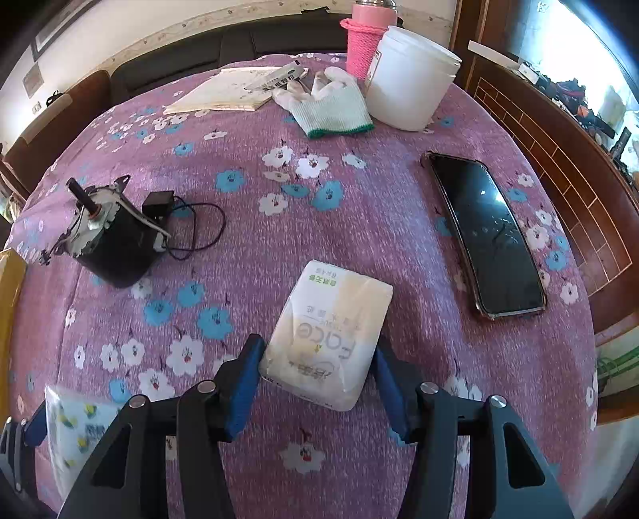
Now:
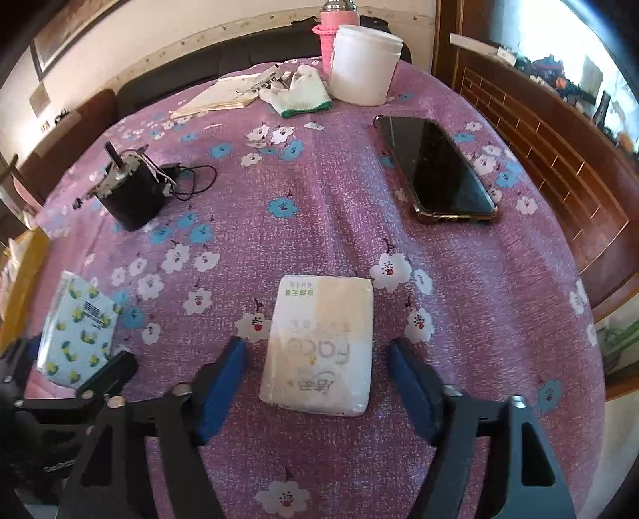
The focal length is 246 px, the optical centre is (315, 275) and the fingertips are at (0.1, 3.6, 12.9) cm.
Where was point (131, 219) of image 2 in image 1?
[114, 277]
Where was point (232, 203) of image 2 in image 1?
[253, 279]
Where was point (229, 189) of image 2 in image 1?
[246, 251]
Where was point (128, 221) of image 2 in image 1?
[111, 279]
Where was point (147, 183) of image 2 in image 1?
[130, 234]
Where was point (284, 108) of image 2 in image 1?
[313, 126]
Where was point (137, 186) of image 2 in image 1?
[118, 241]
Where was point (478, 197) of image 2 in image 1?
[532, 287]
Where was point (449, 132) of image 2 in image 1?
[499, 184]
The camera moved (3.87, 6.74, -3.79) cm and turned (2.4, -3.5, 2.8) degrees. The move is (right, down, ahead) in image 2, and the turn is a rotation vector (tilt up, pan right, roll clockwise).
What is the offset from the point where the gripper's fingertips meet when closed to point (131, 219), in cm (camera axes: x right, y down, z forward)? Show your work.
Match in image 1: (114, 277)
Lens distortion: too large to triangulate
Depth by eye: about 17.5 cm
Right of the camera: about -17.0 cm
Down from the camera: about -5.2 cm
From the fingertips = (right, down, depth) - fingertips = (-17.0, -5.2, 17.5) - (0.1, 3.6, 12.9) = (-17.1, -8.8, 4.6) cm
Would closing now pinch that exact spot? no
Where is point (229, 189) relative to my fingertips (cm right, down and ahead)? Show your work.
Match in image 1: (246, 251)
Lens distortion: too large to triangulate
Depth by eye: about 19.2 cm
Right of the camera: about -7.3 cm
Down from the camera: about -7.4 cm
From the fingertips = (right, down, depth) - fingertips = (-7.3, -7.4, 19.2) - (0.1, 3.6, 12.9) = (-7.4, -11.0, 6.3) cm
Would closing now pinch that exact spot? no
